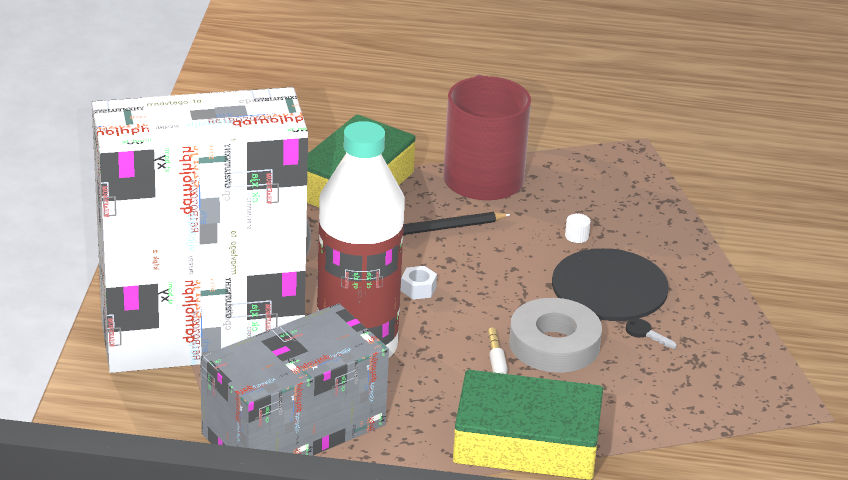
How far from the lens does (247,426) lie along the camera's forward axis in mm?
1586

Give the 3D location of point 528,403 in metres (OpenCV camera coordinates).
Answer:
(0.076, 0.119, 1.644)

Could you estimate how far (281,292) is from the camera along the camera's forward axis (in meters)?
1.700

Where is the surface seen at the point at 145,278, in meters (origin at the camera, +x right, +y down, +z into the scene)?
(-0.206, 0.029, 1.666)

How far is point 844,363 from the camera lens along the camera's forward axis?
69.40 inches

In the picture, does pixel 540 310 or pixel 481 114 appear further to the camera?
pixel 481 114

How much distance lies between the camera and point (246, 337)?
5.635ft

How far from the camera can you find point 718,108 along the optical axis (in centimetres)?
206.8

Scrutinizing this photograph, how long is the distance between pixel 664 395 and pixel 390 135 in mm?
365

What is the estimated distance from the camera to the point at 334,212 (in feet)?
5.441

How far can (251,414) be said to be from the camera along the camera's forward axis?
62.19 inches

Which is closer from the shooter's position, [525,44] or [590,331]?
[590,331]

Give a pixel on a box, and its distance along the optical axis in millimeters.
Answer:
(296, 386), 1593 millimeters

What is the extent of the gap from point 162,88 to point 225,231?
1.927m

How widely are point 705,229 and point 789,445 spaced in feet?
0.922

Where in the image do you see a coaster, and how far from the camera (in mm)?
(611, 283), 1828 mm

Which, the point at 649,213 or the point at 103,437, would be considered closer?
the point at 103,437

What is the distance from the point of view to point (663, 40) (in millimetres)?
2166

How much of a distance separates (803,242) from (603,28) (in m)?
0.380
